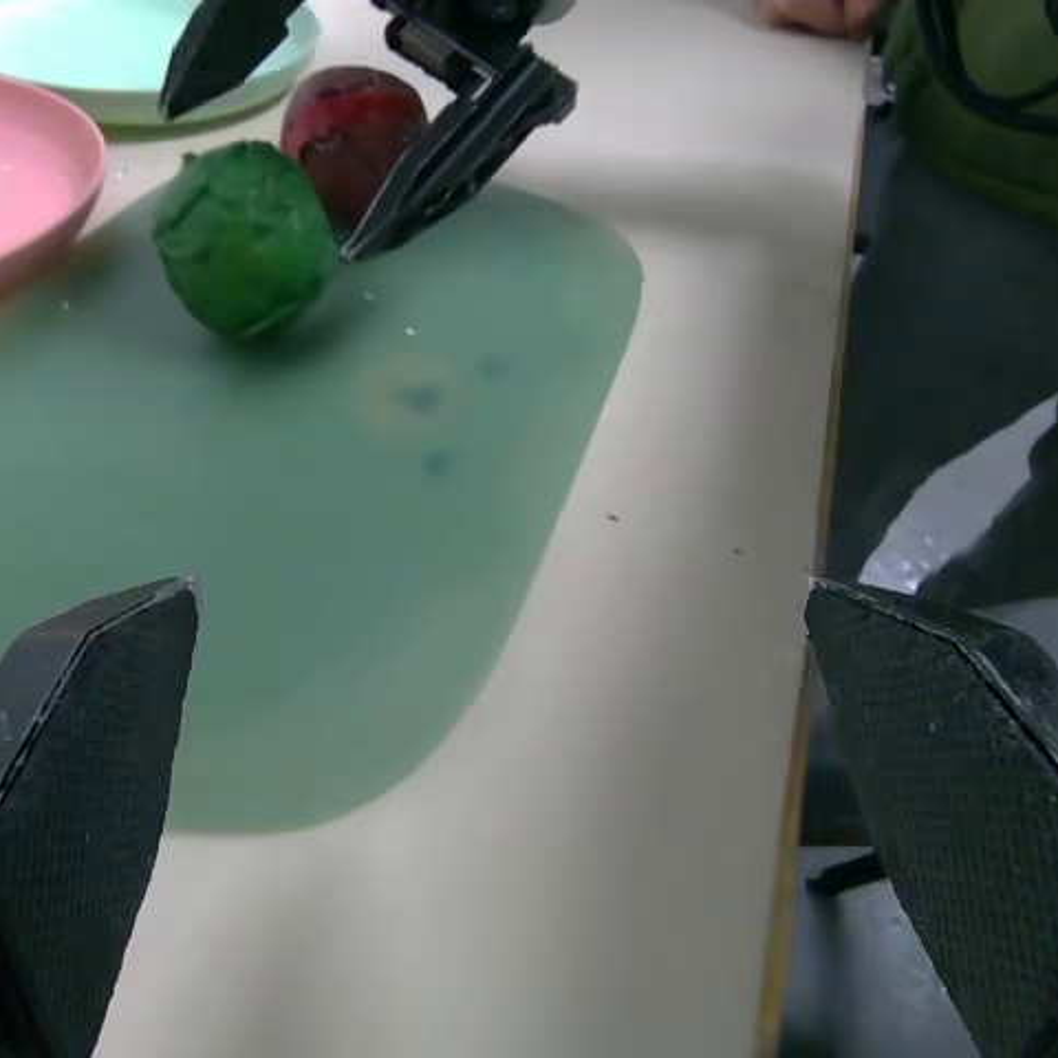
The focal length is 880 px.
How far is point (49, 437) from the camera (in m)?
0.26
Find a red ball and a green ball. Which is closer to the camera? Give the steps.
Red ball: at (355, 120), depth ≈ 31.1 cm
Green ball: at (241, 232), depth ≈ 25.2 cm
Depths: 25.2 < 31.1
Closer: green ball
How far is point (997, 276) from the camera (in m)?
0.60
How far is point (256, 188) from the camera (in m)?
0.25
